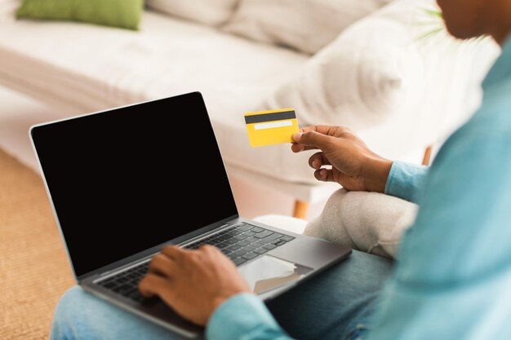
<question>Estimate depth: the silver laptop @ (x=157, y=205). [meters]</question>
<answer>about 1.42m</answer>
<question>What distance is there between the silver laptop @ (x=157, y=205) and point (x=188, y=219)? [meters]</question>
<answer>about 0.05m</answer>
<question>How far does the camera sit from the laptop keyboard @ (x=224, y=240)? [meters]</question>
<answer>about 1.43m</answer>
<question>Please tell me the depth of the yellow and blue credit card @ (x=271, y=126) as seen from the camera. [meters]</question>
<answer>about 1.50m</answer>
<question>Tell me how far it is between the yellow and blue credit card @ (x=271, y=126) and the laptop keyboard @ (x=224, y=240). [meters]</question>
<answer>about 0.20m</answer>
<question>At what distance from the camera does point (x=188, y=219) appear? [meters]</question>
<answer>about 1.45m</answer>
<question>From this vantage point, how far off is point (x=128, y=239)? [meters]</question>
<answer>about 1.38m</answer>
